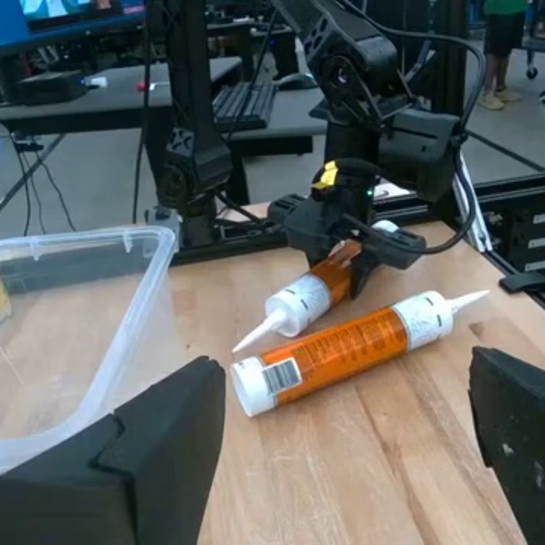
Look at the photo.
[request] How should I move, left or right, to get my gripper in line with the orange sealant tube @ [279, 376]?
[reply] left
[request] how far ahead along the gripper direction is the orange sealant tube @ [279, 376]
A rough figure will do. Spell it out.
[reply] twenty-seven centimetres
